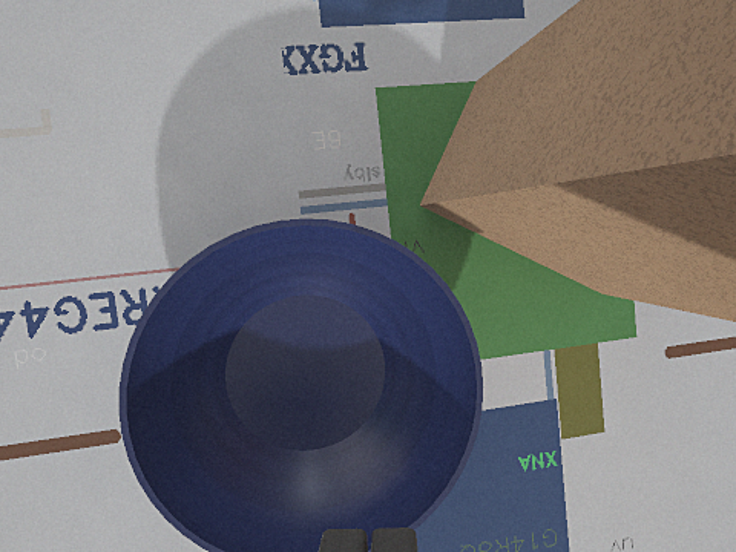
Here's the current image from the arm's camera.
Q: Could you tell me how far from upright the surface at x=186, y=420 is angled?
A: 40°
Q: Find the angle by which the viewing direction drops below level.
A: 82°
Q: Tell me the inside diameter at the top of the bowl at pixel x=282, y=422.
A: 8.9 cm
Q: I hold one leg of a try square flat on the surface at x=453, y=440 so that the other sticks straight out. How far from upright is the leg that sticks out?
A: 69°
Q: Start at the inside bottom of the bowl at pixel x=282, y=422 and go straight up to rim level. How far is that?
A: 3.1 cm
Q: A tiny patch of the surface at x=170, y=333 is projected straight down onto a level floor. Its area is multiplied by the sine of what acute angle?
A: 33°
